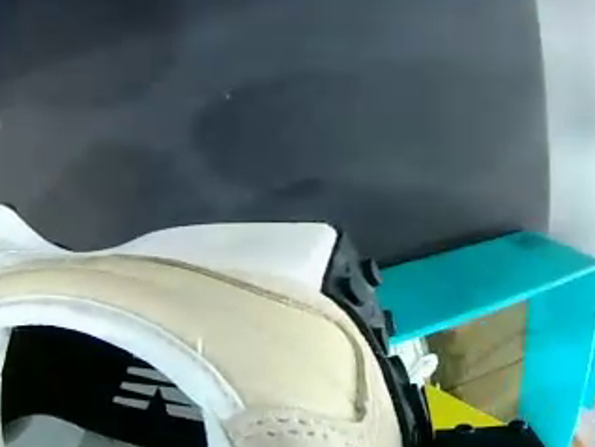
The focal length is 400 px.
<question>Which is at less depth: pixel x=478, y=294 or pixel x=152, y=206?
1) pixel x=478, y=294
2) pixel x=152, y=206</question>
<answer>1) pixel x=478, y=294</answer>
<question>How far away does pixel x=421, y=330 sit from the point where this was shot?
1) 0.163 metres
2) 1.009 metres
3) 0.550 metres
4) 0.299 metres</question>
<answer>4) 0.299 metres</answer>
<question>Find the real distance, not the image one, between pixel x=421, y=330 and pixel x=152, y=206.
1) 0.990 metres
2) 0.526 metres
3) 0.280 metres</question>
<answer>3) 0.280 metres</answer>
<question>Find the distance between pixel x=393, y=264 and the camera.
1) 0.056 metres
2) 0.111 metres
3) 0.435 metres
4) 0.220 metres</question>
<answer>3) 0.435 metres</answer>
